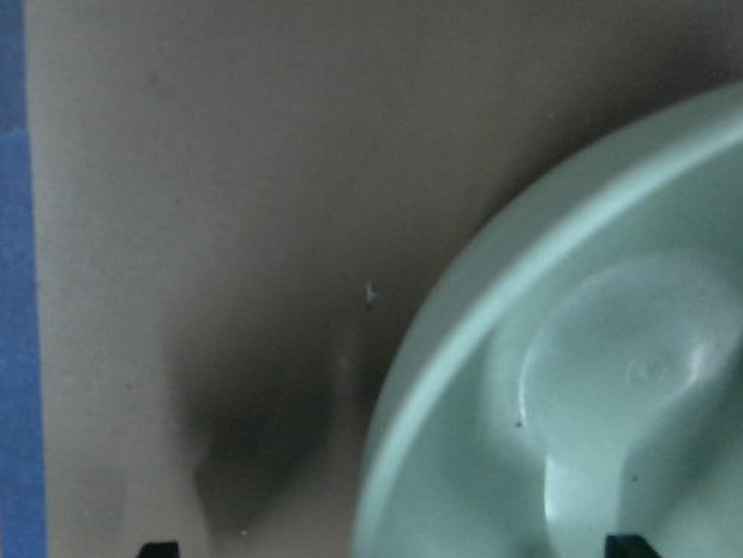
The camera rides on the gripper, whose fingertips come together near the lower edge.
side offset from the gripper to the green bowl at (x=600, y=376) - 42 millimeters to the right
tool-frame up/down offset to the green bowl at (x=600, y=376) - 44 millimeters up
depth of the green bowl at (x=600, y=376) - 142 millimeters
